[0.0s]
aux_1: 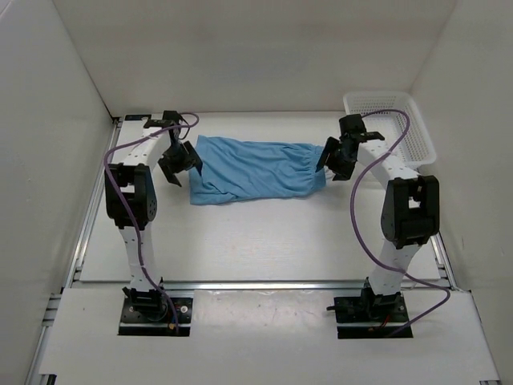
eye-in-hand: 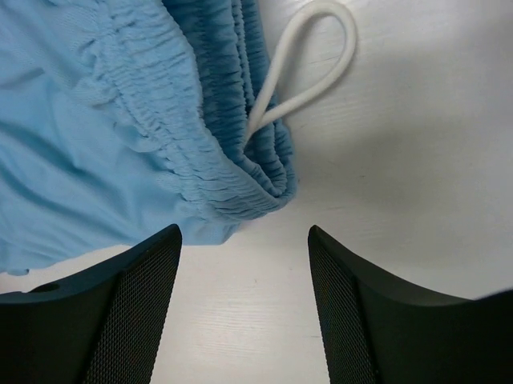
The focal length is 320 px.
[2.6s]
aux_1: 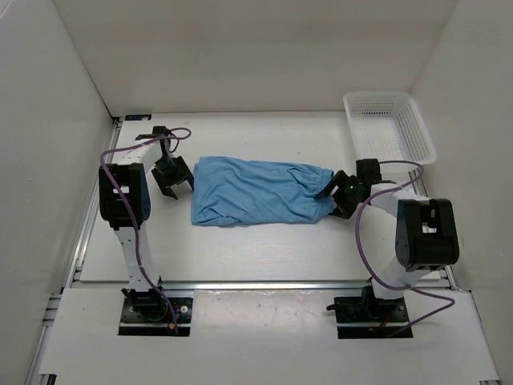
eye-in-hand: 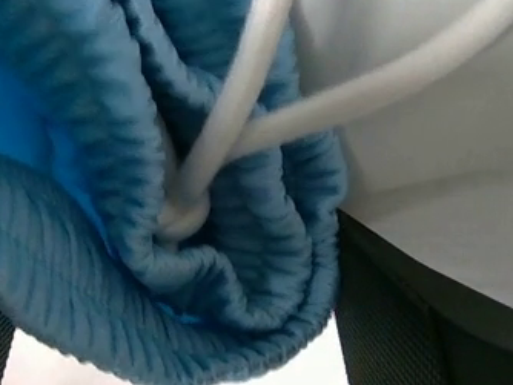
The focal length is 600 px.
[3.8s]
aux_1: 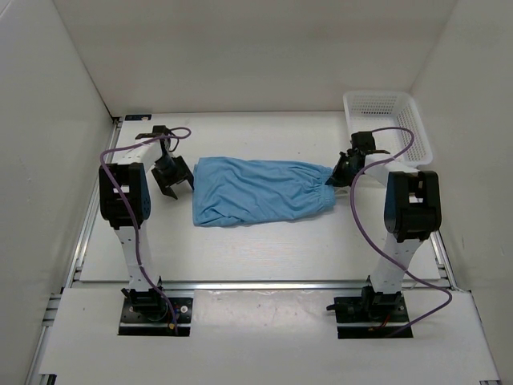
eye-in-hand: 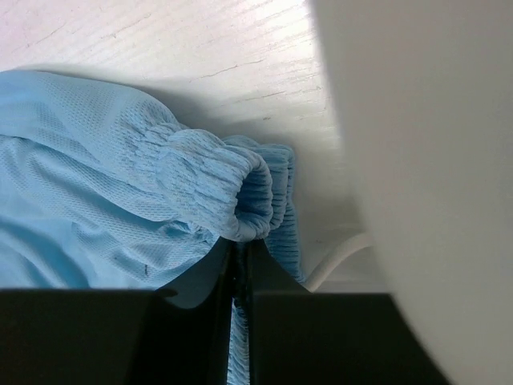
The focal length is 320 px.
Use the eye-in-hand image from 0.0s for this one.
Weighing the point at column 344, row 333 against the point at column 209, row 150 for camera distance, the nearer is the point at column 344, row 333.
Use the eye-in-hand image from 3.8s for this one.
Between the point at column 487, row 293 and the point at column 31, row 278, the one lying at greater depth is the point at column 31, row 278.
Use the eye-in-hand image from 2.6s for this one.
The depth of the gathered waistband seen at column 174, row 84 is 113 mm.
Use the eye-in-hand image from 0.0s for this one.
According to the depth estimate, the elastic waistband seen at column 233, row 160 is 171 mm from the camera.
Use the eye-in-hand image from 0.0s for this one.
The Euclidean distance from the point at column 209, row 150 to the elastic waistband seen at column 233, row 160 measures 21 mm.
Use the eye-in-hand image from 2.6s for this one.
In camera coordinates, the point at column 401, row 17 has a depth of 108 mm.
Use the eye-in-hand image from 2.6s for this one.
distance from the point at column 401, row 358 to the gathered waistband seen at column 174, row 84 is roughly 62 mm
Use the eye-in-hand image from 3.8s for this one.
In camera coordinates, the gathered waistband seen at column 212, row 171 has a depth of 122 mm.
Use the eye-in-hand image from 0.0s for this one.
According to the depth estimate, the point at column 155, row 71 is 139 mm from the camera.
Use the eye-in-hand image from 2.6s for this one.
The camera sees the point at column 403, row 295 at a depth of 97 mm.
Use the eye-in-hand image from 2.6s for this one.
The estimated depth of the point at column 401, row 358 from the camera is 98 mm.
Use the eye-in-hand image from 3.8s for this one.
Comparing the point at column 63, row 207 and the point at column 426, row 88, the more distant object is the point at column 63, row 207.
